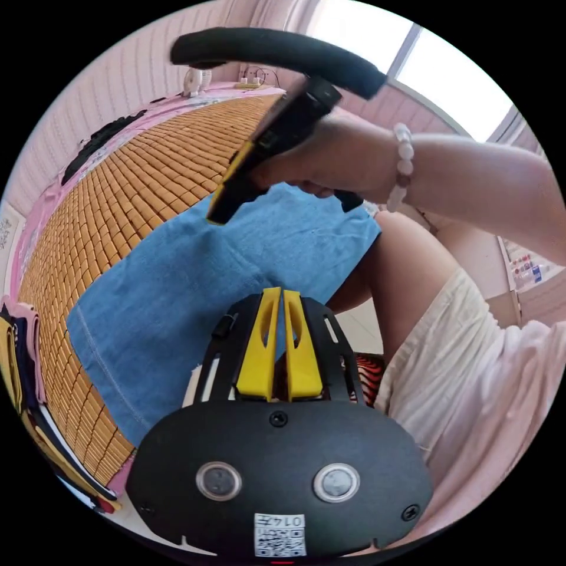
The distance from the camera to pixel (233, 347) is 7.6 cm.
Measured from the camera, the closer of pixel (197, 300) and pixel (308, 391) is pixel (308, 391).
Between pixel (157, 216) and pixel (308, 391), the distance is 38.2 cm.
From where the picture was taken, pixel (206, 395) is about 5.6 cm away.
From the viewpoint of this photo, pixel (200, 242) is 23.9 cm away.
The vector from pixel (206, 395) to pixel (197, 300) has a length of 18.3 cm.
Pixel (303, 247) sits 27.2 cm from the camera.
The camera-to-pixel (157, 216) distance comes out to 25.7 cm.
